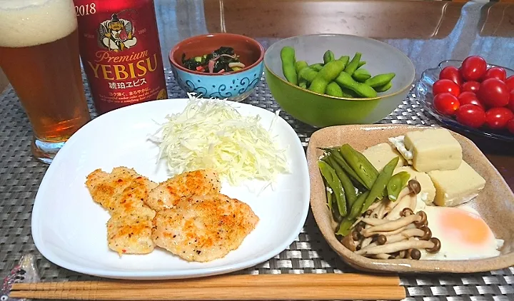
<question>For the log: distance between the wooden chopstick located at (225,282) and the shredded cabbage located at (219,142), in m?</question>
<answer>0.130 metres</answer>
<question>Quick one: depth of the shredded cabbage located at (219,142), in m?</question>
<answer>0.425 metres</answer>
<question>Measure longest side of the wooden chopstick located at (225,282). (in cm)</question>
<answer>24.0 centimetres</answer>
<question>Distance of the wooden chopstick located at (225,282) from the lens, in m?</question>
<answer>0.330 metres</answer>
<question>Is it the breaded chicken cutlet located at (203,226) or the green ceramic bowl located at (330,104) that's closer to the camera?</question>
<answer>The breaded chicken cutlet</answer>
